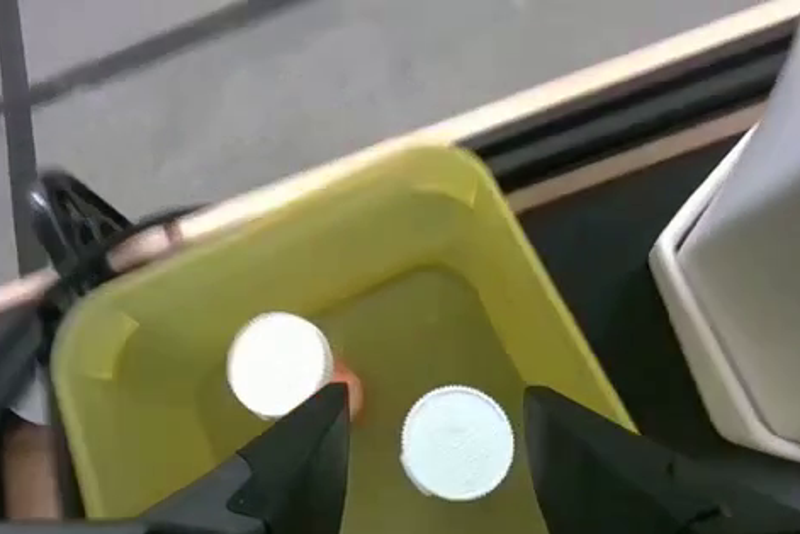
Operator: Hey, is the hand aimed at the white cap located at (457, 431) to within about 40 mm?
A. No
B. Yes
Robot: B
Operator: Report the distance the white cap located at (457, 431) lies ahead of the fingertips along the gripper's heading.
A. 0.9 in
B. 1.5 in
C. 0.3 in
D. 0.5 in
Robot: A
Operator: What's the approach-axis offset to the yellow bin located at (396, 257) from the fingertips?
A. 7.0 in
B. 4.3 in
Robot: B
